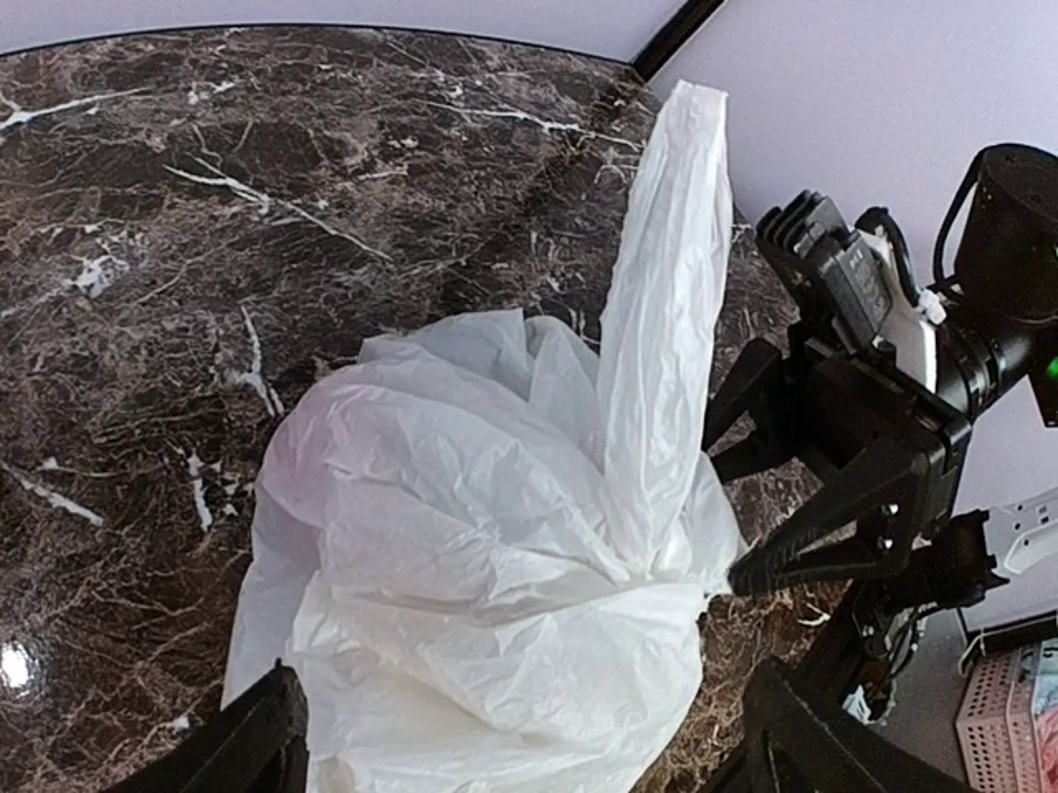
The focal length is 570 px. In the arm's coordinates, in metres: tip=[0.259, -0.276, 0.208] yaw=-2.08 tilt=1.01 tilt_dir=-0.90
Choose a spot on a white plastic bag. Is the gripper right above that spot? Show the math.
White plastic bag: at (498, 537)
Where the gripper would land: (319, 674)
Offset right in the image ≈ 0.031 m
Offset up in the image ≈ 0.049 m
Image right, in the arm's axes = (cos(yaw), sin(yaw)) = (cos(-2.08), sin(-2.08)) = (-0.487, -0.873)
Image up, in the arm's axes = (-sin(yaw), cos(yaw)) = (0.873, -0.487)
Move = offset right × image right + offset up × image up = 0.031 × (-0.487, -0.873) + 0.049 × (0.873, -0.487) = (0.028, -0.051) m
New position = tip + move = (0.259, -0.276) + (0.028, -0.051) = (0.287, -0.327) m
Distance to move = √(0.028² + (-0.051)²) = 0.058 m
Lined up (within 0.02 m)? 0.058 ≥ 0.02, so no
